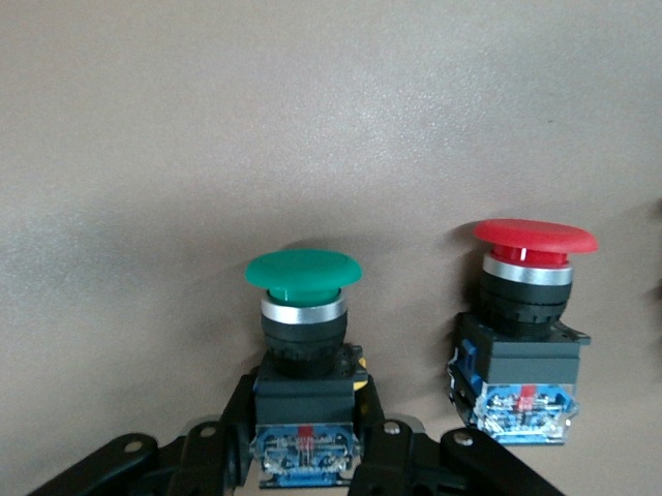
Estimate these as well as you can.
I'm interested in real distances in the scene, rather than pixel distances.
Distance (the spot at (312, 72), the spot at (607, 257)): 0.133 meters
Distance (the spot at (131, 157), the spot at (385, 287)): 0.102 meters
Distance (the spot at (627, 233), the spot at (258, 348)): 0.151 meters
range to the spot at (627, 233): 0.155 meters
the spot at (131, 157) distance from viewpoint: 0.138 meters
the spot at (385, 287) depth value: 0.152 meters
the spot at (210, 318) observed depth: 0.149 meters
